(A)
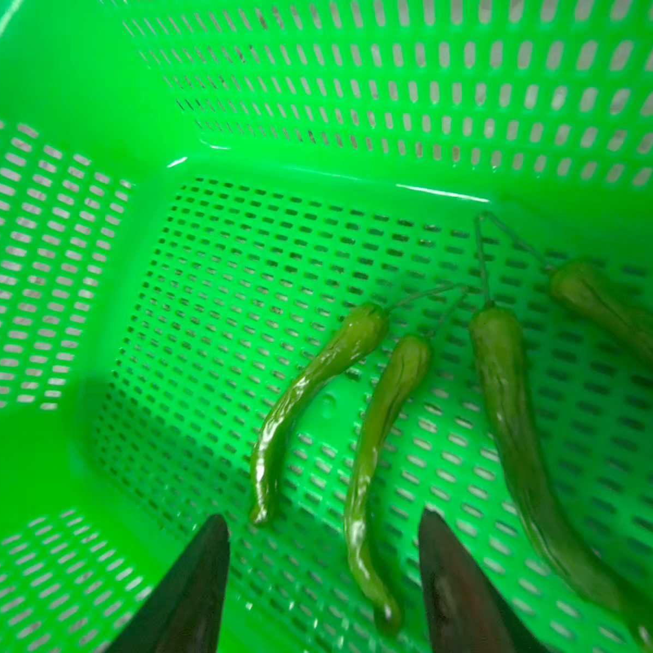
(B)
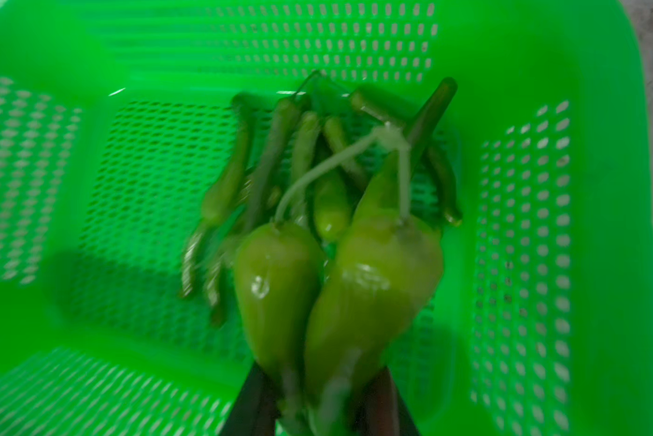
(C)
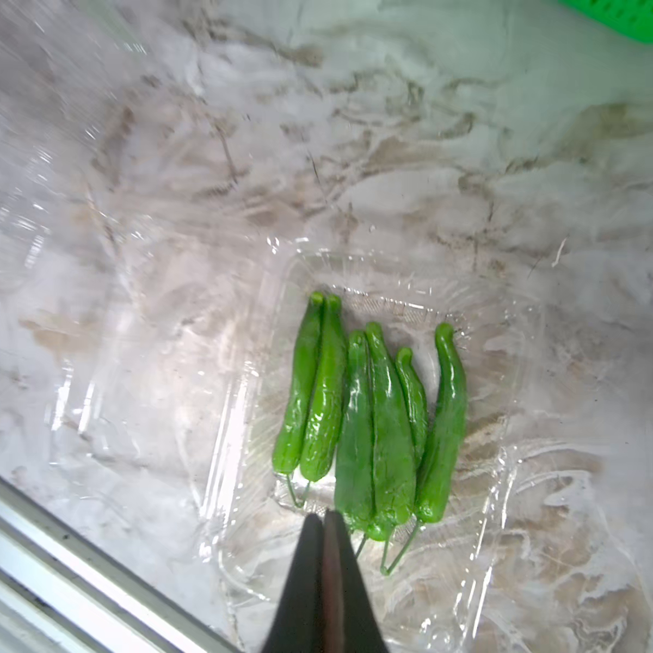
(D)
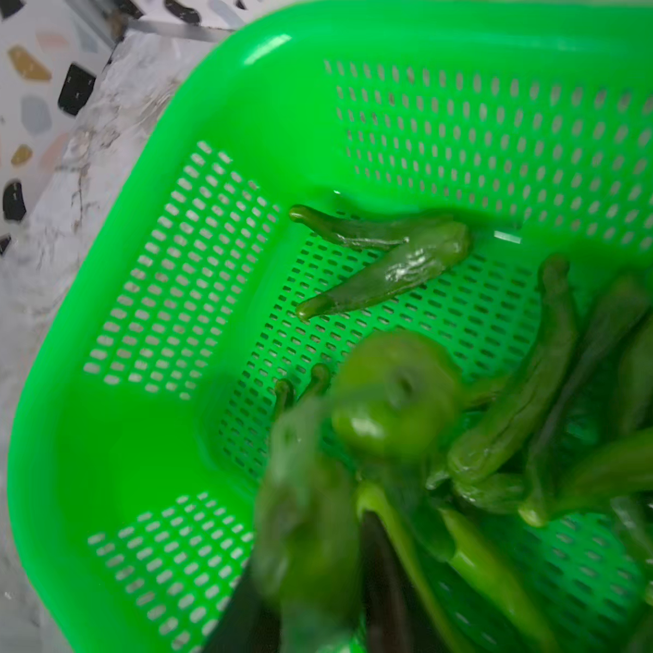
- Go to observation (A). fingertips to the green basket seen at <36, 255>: 20 centimeters
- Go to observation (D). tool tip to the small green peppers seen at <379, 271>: 14 centimeters
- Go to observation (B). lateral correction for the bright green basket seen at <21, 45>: left
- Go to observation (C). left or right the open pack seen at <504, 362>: right
